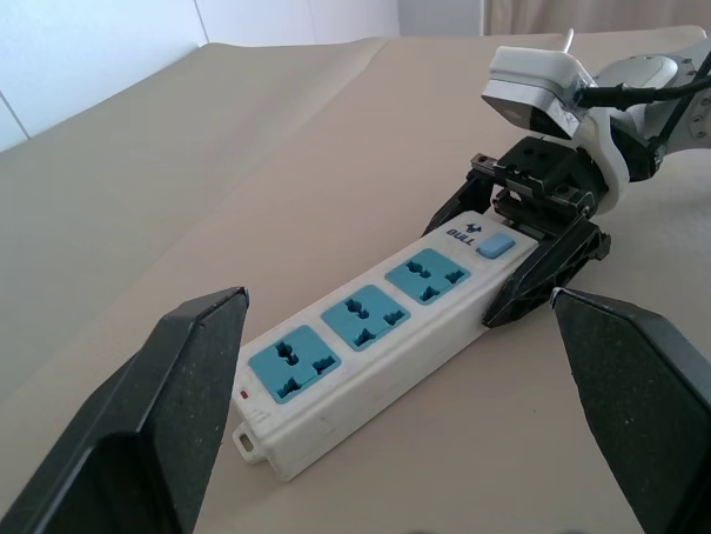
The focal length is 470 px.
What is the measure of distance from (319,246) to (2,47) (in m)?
0.532

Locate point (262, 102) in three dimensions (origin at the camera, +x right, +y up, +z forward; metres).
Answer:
(-0.119, 0.210, 0.592)

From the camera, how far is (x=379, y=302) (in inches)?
9.39

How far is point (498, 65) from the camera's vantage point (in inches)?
9.46

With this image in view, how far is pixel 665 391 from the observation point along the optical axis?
67 mm

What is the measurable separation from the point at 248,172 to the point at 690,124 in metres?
0.351

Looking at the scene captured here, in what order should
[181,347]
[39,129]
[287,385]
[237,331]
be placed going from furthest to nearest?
[39,129], [287,385], [237,331], [181,347]

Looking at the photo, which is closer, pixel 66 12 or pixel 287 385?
pixel 287 385

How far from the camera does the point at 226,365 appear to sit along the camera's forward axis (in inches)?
3.50

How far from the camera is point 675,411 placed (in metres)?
0.065

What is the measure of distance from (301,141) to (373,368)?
1.092 feet

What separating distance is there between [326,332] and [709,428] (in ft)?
0.589

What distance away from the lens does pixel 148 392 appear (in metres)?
0.063

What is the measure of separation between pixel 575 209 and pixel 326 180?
226mm

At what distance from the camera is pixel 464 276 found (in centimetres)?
24.4

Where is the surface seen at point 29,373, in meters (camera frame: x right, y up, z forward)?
(-0.204, -0.067, 0.286)

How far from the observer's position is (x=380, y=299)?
9.45 inches

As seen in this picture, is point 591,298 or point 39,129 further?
point 39,129

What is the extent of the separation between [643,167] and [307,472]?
253 millimetres

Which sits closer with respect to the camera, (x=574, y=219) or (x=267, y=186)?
(x=574, y=219)

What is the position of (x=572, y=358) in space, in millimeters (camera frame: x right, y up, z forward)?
(45, -19, 94)

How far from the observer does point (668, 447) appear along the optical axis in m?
0.067

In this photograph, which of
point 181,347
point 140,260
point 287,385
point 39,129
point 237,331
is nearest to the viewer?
point 181,347
